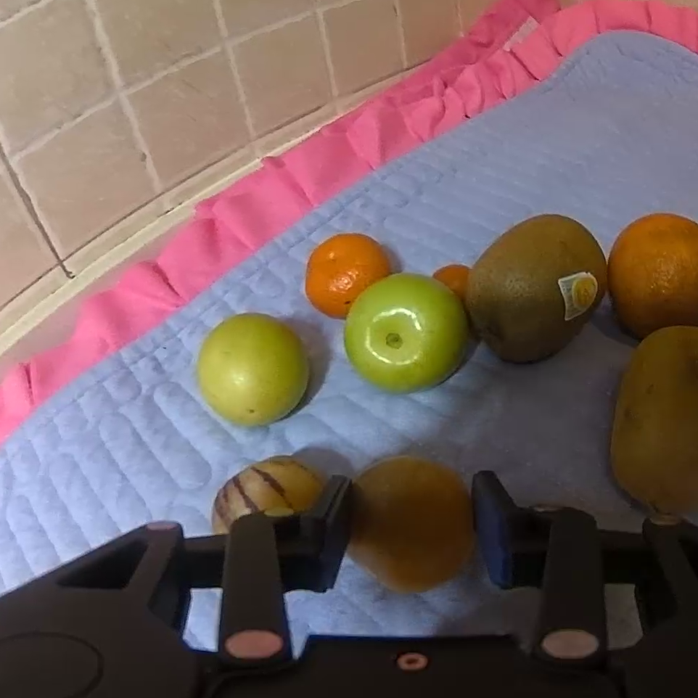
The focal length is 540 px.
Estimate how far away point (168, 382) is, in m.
0.236
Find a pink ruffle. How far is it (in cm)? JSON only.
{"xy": [235, 220], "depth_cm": 29.4}
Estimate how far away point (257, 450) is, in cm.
21.0
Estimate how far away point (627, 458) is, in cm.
16.7
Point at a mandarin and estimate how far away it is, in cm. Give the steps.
Pixel: (347, 273)
Edges: (310, 302), (374, 239)
Size in the image = √((374 − 310)² + (302 − 239)²) = 90 px
Physical size ≈ 4.2 cm
Distance from the camera = focal length × physical size ÷ size in the image = 540 × 4.2 ÷ 90 = 25.2 cm
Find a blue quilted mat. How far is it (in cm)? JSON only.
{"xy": [482, 161], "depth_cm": 33.8}
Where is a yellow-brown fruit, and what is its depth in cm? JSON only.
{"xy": [412, 521], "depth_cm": 13.7}
